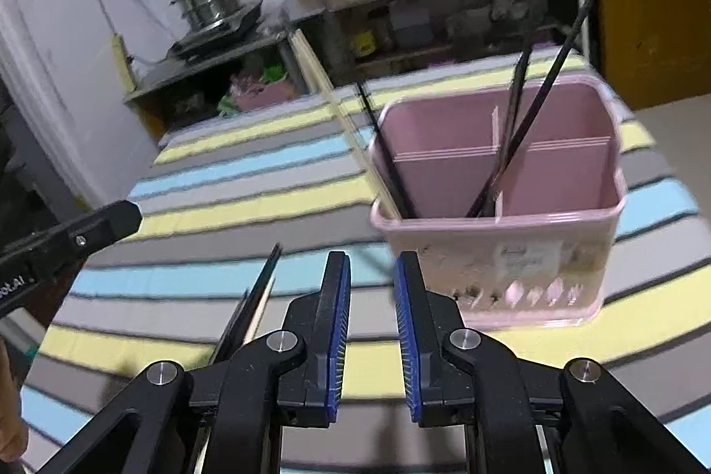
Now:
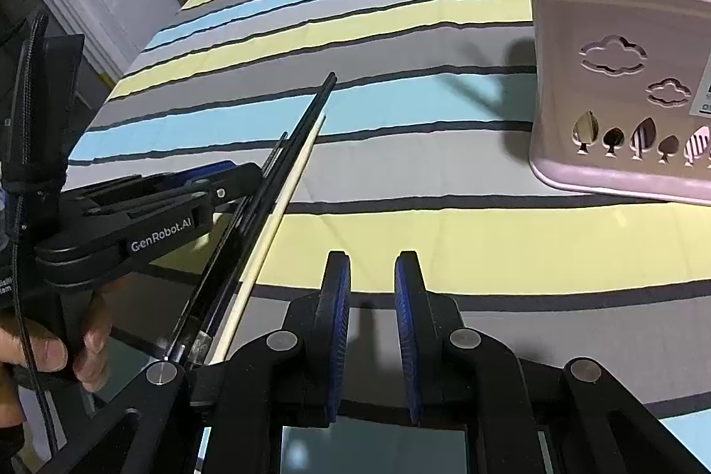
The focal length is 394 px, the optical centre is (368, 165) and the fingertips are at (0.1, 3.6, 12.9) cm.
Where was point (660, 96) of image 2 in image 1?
[474, 271]
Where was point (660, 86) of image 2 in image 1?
[471, 266]
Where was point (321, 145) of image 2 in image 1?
[273, 300]
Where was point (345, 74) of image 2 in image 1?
[289, 244]
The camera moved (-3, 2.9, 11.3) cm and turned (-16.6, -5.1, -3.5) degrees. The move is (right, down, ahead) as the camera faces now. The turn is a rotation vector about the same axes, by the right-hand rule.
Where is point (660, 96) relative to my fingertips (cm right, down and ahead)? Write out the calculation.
Match in image 1: (474, 271)
Lens distortion: too large to triangulate
Depth by eye ~ 12.0 cm
Right of the camera ~ 11.4 cm
Down from the camera ~ -2.7 cm
From the fingertips = (right, down, depth) - fingertips = (11.4, -2.7, 12.0) - (0.1, 3.6, 12.9) = (11.3, -6.3, -0.9) cm
Is that point where the fingertips would close? no
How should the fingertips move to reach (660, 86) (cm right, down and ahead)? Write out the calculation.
Match in image 1: (471, 266)
Lens distortion: too large to triangulate
Depth by eye ~ 11.7 cm
Right of the camera ~ 11.1 cm
Down from the camera ~ -3.0 cm
From the fingertips = (right, down, depth) - fingertips = (11.1, -3.0, 11.7) - (0.1, 3.6, 12.9) = (11.0, -6.6, -1.2) cm
Is that point where the fingertips would close? no
